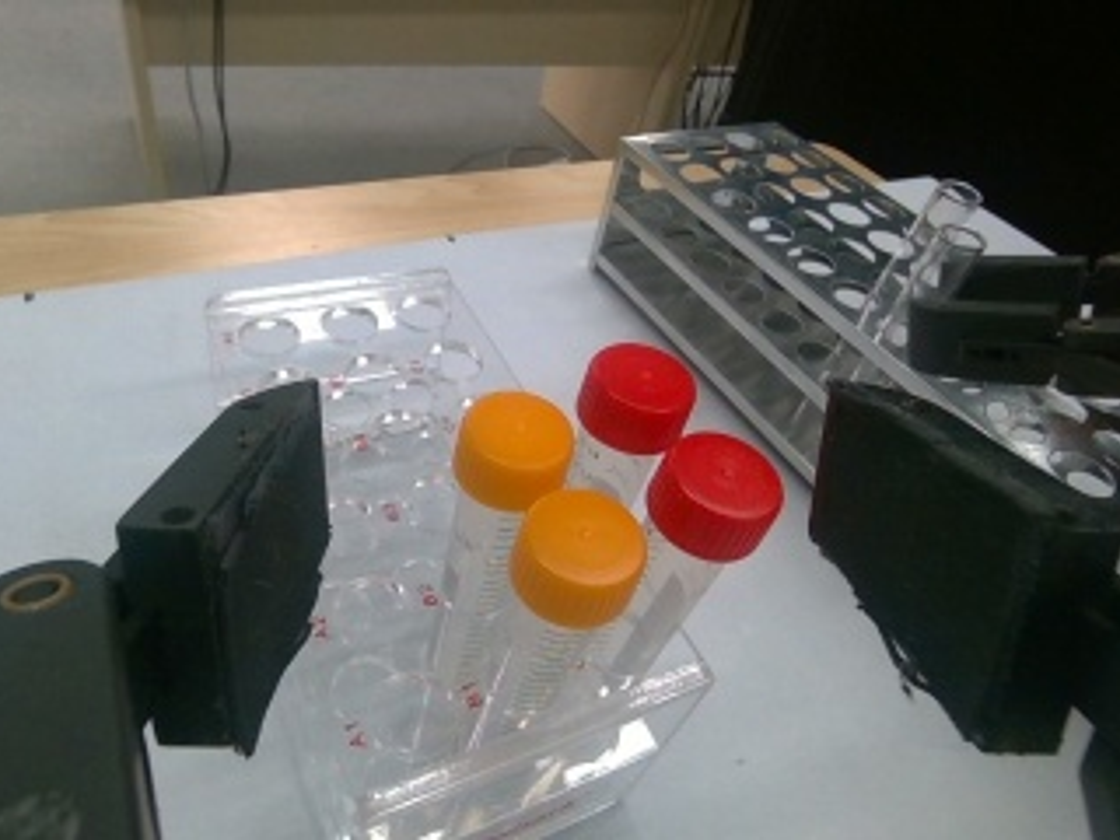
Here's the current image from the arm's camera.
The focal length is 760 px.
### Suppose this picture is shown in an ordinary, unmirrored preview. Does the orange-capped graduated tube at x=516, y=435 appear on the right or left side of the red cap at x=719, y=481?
Left.

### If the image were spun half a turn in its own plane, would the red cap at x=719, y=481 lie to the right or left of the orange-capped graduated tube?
Left.

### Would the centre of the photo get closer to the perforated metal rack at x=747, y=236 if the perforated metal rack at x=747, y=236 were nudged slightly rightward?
No.

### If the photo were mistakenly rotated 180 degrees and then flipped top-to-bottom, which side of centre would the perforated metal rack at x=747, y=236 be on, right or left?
Left.

